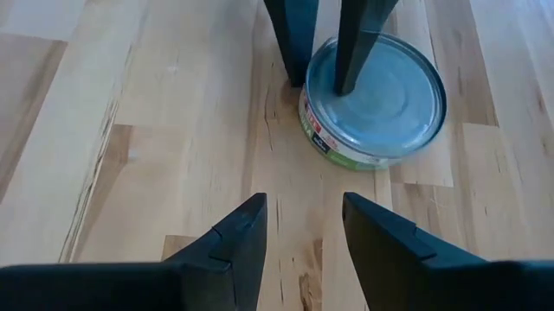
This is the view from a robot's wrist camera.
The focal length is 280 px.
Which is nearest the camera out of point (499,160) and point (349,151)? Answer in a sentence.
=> The closer one is point (349,151).
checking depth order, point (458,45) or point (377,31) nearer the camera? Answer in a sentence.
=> That would be point (377,31).
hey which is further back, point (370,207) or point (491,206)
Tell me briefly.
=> Point (491,206), I'd say.
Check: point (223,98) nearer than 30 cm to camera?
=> Yes.
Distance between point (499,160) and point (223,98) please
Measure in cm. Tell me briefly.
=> Best guess: 19.7 cm.
